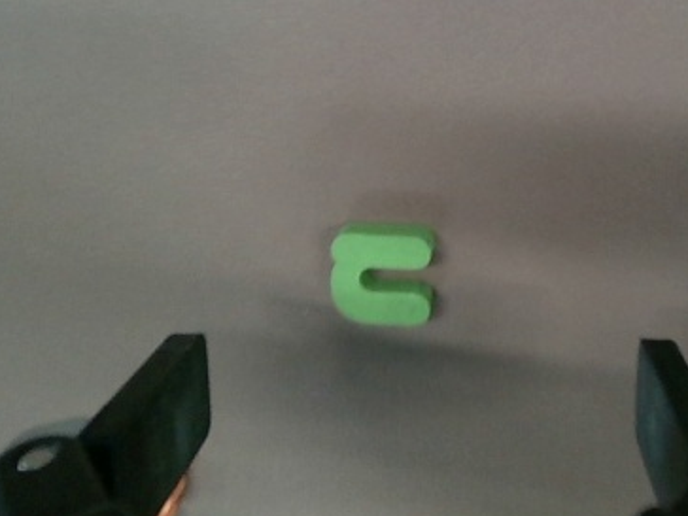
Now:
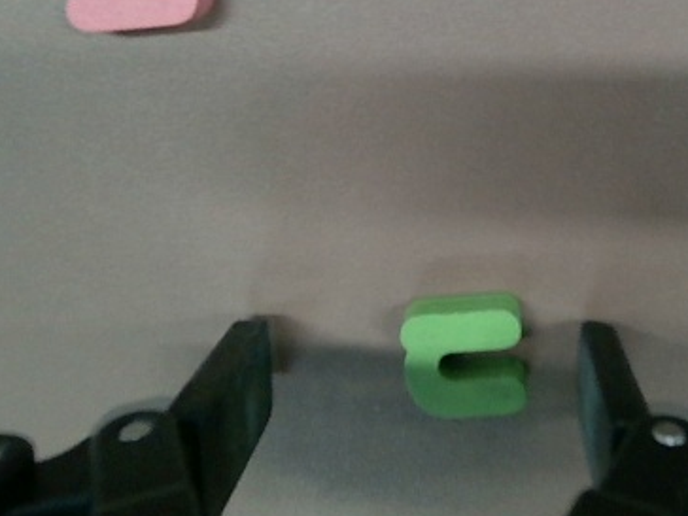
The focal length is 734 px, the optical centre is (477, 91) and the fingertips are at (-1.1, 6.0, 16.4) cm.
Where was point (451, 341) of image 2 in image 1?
[372, 258]
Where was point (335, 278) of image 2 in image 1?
[284, 196]
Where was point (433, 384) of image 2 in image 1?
[353, 292]
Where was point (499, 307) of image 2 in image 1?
[416, 235]
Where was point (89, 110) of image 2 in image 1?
[96, 31]
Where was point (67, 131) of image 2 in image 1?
[75, 45]
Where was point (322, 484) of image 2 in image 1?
[251, 371]
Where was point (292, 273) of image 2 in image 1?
[248, 187]
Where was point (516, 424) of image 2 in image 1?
[421, 337]
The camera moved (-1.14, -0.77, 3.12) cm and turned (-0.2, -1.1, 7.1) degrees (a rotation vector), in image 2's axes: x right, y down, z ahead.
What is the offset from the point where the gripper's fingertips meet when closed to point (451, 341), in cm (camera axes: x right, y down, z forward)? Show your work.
Same point in image 1: (372, 258)
Lens distortion: small
Without the rotation = (372, 258) rotated by (0.2, 1.1, -7.1) degrees = (408, 266)
Disparity in y = 266 - 341 = -75 px
Pixels from centre = 266 - 91 = 175 px
Depth = (focal length × move down - pixels from centre × move ahead) / disparity = (734 × (-0.77) - 175 × 3.12) / (-75) = (-565.18 - 546) / (-75) = -1111.18 / (-75) = 14.8 cm
Right of the camera = (x - centre x) × depth / focal length = (451 - 477) × 14.8 / 734 = -0.5 cm
Down from the camera = (y - centre y) × depth / focal length = (341 - 91) × 14.8 / 734 = 5.0 cm
From the fingertips = (right, down, depth) - fingertips = (-0.5, 5.0, 14.8) - (-1.1, 6.0, 16.4) = (0.6, -1.0, -1.6) cm
Would the fingertips close on that exact spot? maybe
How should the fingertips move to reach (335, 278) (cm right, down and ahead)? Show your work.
Same point in image 1: (284, 196)
Lens distortion: small
Without the rotation = (284, 196) rotated by (0.2, 1.1, -7.1) degrees = (313, 215)
Disparity in y = 215 - 278 = -63 px
Pixels from centre = 215 - 91 = 124 px
Depth = (focal length × move down - pixels from centre × move ahead) / disparity = (734 × (-0.77) - 124 × 3.12) / (-63) = (-565.18 - 386.88) / (-63) = -952.06 / (-63) = 15.1 cm
Right of the camera = (x - centre x) × depth / focal length = (335 - 477) × 15.1 / 734 = -2.9 cm
Down from the camera = (y - centre y) × depth / focal length = (278 - 91) × 15.1 / 734 = 3.8 cm
From the fingertips = (right, down, depth) - fingertips = (-2.9, 3.8, 15.1) - (-1.1, 6.0, 16.4) = (-1.8, -2.2, -1.3) cm
Would the fingertips close on that exact spot? no
